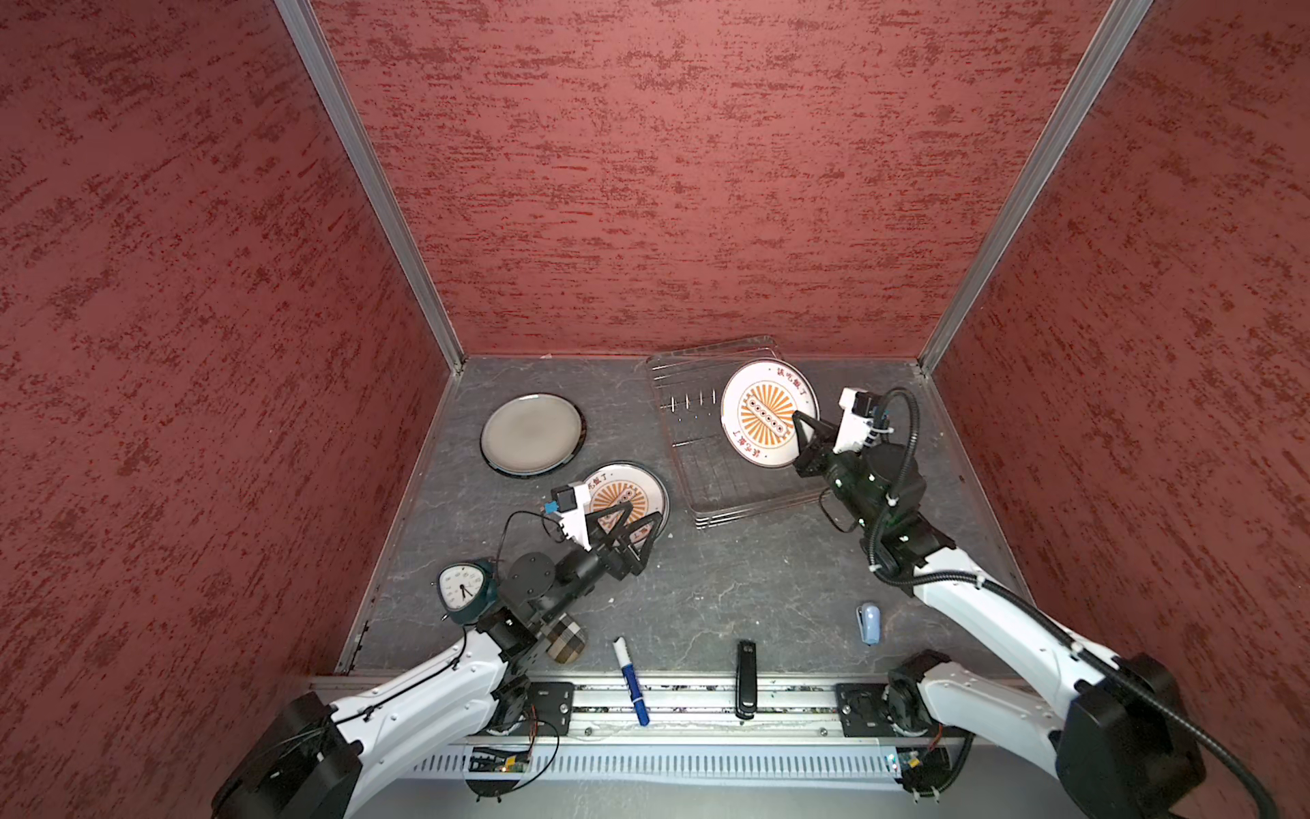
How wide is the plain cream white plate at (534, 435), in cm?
22.1
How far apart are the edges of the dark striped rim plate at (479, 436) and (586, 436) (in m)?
0.223
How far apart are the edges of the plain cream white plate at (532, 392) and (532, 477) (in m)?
0.205
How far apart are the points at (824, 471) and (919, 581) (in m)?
0.182
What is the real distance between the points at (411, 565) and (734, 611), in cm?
59.0
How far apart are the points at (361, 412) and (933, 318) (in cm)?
125.8
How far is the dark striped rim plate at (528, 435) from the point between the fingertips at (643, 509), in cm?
41.2
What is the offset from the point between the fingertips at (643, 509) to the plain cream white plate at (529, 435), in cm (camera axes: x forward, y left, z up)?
30.4, 26.1, 9.5
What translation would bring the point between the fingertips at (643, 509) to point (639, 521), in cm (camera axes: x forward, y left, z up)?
-6.5, 0.2, -0.3
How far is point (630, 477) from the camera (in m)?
0.990
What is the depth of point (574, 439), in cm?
105.5
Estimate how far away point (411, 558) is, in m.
0.912
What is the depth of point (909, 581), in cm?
58.8
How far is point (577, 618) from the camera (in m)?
0.841
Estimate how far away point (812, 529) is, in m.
0.957
